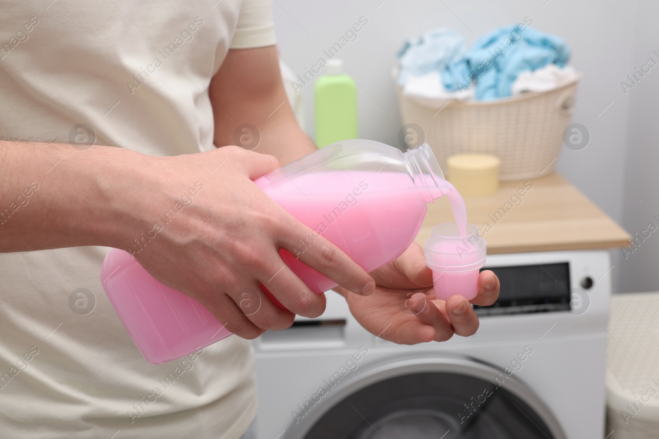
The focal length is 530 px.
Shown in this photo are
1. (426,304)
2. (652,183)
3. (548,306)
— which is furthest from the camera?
(652,183)

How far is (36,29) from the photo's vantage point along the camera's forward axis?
1.68 ft

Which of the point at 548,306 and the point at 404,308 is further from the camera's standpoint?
the point at 548,306

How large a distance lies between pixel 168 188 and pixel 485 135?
42.5 inches

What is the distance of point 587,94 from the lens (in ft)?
5.45

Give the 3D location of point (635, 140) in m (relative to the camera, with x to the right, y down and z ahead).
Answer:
(0.96, -0.25, 1.67)

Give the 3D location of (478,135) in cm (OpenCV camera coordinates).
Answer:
(38, -21, 134)

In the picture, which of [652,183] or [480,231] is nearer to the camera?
[480,231]

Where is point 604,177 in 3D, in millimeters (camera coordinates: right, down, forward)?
(902, -136, 1749)

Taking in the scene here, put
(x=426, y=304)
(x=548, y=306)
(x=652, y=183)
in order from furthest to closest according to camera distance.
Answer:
(x=652, y=183)
(x=548, y=306)
(x=426, y=304)

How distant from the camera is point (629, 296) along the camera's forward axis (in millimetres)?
1538

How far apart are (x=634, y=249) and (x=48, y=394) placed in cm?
171

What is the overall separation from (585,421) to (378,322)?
2.79ft

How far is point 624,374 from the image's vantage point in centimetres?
129

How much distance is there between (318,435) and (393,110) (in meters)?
0.97

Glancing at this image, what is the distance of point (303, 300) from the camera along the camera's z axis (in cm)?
46

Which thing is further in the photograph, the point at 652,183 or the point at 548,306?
the point at 652,183

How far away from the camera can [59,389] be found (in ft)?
1.90

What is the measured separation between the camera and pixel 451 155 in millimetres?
1397

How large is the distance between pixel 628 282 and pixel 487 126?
2.89 ft

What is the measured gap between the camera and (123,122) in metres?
0.59

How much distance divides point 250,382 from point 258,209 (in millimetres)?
393

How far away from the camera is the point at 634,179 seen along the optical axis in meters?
1.69
